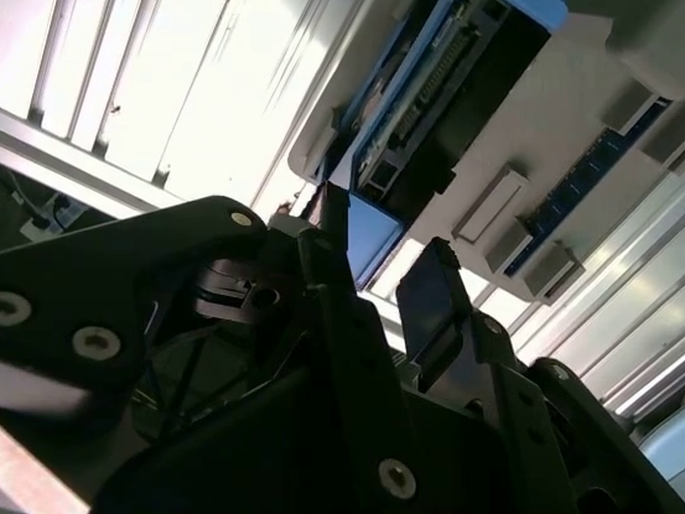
The photo places the disk located at (449, 83) at a depth of 0.14 m.
Looking through the camera, the surface at (58, 31) is about 0.28 m away.
In the comparison between the surface at (229, 237) and the surface at (667, 120), the closer to the camera is the surface at (229, 237).
Between the surface at (82, 68) and the surface at (544, 375), the more distant from the lens is the surface at (82, 68).
